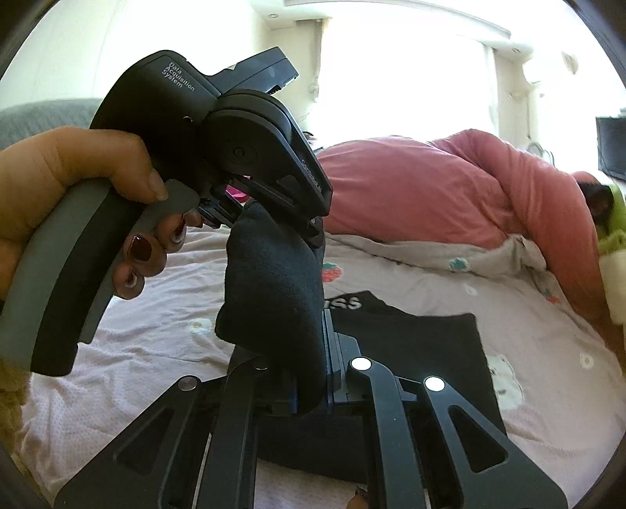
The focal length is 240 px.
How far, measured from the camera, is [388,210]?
1.588 feet

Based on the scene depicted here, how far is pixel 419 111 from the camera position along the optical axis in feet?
7.402

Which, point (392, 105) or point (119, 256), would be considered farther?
point (392, 105)

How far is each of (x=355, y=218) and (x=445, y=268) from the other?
22.0 cm

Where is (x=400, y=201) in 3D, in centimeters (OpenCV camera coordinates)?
(18.7, -11.7, 47.1)

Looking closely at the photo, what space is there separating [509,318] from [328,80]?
2.982 metres

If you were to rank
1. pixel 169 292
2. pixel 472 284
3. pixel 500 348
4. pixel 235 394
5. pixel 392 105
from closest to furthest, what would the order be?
pixel 235 394, pixel 500 348, pixel 169 292, pixel 472 284, pixel 392 105

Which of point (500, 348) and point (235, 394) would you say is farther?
point (500, 348)

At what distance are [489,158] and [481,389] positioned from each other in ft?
1.788

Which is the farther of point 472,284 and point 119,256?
point 472,284

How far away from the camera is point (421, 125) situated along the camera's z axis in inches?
91.74

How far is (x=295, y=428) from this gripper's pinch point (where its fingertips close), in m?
0.104

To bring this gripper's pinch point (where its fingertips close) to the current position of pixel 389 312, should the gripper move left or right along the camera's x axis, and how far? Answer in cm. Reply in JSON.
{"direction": "right", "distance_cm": 10.6}

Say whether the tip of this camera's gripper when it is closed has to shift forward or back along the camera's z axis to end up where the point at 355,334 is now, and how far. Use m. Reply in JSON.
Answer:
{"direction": "forward", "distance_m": 0.142}

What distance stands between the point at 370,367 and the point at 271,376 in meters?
0.034

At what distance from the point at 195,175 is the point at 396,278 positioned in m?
0.393

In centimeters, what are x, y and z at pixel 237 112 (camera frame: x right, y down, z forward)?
(-2.7, -5.3, 7.3)

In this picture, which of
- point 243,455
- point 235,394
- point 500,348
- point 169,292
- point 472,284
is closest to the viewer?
point 243,455

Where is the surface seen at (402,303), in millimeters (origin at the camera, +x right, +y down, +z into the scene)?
(141, 71, 346)

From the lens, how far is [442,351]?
0.221 m

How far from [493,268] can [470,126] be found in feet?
9.291

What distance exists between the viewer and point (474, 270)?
405 millimetres

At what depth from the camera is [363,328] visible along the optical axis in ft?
0.920

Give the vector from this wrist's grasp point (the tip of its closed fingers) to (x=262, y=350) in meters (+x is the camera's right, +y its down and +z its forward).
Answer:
(-0.017, -0.006, -0.057)

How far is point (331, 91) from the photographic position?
2341 millimetres

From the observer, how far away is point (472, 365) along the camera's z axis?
198mm

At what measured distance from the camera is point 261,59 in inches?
4.15
